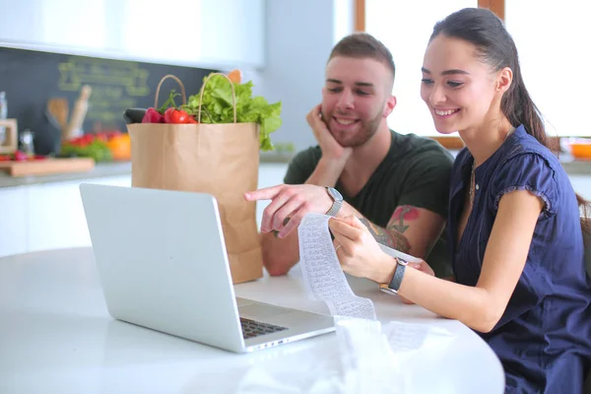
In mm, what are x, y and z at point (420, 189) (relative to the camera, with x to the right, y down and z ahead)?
(311, -18, 1831)

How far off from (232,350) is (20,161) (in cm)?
243

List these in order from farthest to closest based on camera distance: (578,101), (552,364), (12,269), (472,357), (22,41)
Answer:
(578,101), (22,41), (12,269), (552,364), (472,357)

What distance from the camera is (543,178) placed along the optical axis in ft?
4.63

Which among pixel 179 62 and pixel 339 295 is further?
pixel 179 62

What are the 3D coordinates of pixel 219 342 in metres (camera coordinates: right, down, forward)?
(-0.11, 0.22, 1.09)

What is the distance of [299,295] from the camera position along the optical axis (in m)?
1.47

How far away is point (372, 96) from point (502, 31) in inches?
22.1

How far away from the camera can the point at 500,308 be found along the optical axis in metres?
1.33

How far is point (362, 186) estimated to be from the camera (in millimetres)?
2117

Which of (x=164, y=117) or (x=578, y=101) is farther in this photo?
(x=578, y=101)

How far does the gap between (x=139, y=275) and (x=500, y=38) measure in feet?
3.03

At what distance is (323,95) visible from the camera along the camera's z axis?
219cm

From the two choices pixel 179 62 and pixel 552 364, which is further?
pixel 179 62

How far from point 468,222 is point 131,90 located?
10.0ft

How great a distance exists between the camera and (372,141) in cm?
213

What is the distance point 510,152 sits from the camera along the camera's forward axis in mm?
1483

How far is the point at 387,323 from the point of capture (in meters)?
1.24

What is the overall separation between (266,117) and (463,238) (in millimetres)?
496

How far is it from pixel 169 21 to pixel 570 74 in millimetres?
2153

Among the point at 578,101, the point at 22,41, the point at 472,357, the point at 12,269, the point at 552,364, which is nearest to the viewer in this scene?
the point at 472,357

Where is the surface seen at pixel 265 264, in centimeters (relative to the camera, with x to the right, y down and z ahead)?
(-7, 16, 170)

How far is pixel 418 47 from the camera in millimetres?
4344
